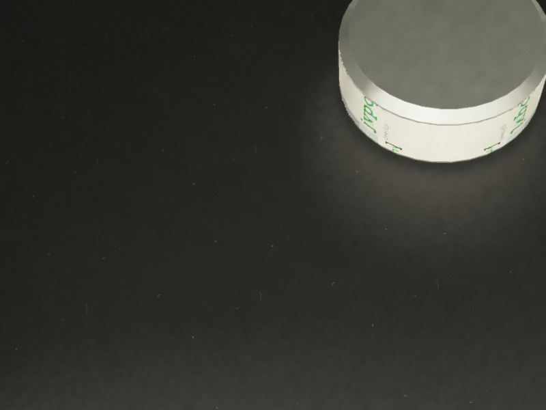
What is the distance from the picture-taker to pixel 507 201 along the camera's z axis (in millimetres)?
355

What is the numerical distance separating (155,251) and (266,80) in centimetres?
9.4

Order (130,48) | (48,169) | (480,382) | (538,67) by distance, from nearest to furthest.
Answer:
(480,382)
(538,67)
(48,169)
(130,48)

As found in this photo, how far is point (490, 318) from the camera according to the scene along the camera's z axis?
13.03 inches

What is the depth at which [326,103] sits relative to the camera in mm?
386

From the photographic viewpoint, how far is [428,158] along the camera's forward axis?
14.19 inches

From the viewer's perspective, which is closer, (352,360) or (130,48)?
(352,360)

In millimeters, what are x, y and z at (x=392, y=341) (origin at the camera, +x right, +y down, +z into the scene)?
(44, 50, 330)

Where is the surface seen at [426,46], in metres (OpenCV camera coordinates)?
(0.061, -0.063, 0.353)

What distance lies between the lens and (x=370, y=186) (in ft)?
1.193

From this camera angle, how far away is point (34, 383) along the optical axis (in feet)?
1.092

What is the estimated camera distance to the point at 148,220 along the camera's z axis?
0.364 m

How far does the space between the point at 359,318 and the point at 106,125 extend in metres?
0.142

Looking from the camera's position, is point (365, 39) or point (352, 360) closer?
point (352, 360)

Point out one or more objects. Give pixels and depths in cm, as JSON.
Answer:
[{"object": "can", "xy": [442, 74], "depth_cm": 34.5}]

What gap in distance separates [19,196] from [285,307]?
124 millimetres

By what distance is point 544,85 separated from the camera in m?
0.381

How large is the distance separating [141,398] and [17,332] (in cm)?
5.8
